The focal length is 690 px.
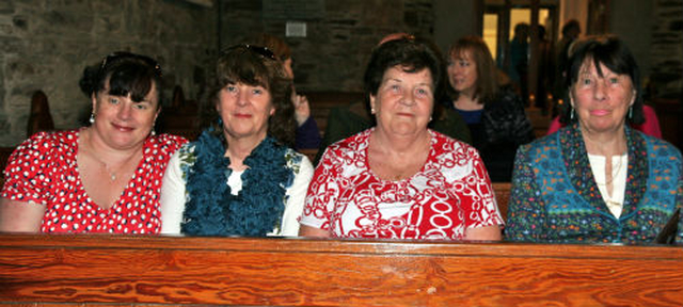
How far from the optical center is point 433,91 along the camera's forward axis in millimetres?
2402

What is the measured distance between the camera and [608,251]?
173 cm

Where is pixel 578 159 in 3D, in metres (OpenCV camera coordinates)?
(0.83, 0.02, 2.43)

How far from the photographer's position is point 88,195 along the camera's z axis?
2.38 metres

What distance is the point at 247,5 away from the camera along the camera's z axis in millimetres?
10039

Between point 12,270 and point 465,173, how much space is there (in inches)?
53.8

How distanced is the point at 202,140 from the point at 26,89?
246 centimetres

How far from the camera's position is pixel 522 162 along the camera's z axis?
2.42 meters

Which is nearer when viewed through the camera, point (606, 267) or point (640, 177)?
point (606, 267)

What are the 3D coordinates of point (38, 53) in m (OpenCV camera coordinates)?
(-1.97, -0.65, 4.50)

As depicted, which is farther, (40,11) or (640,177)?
(40,11)

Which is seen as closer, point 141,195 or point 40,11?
point 141,195

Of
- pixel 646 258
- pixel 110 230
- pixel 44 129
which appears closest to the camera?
pixel 646 258

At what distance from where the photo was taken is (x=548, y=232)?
2.37 metres

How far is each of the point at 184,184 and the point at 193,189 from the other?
0.04m

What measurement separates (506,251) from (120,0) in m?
4.85

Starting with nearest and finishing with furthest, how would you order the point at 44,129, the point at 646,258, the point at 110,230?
the point at 646,258 → the point at 110,230 → the point at 44,129

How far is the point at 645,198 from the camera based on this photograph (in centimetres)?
233

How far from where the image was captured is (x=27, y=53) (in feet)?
14.3

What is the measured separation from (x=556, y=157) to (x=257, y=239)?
1194 mm

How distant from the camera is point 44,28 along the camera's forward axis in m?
4.53

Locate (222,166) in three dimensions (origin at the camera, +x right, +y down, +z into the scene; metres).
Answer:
(-0.42, 0.05, 2.45)

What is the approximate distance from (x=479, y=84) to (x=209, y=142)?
226cm
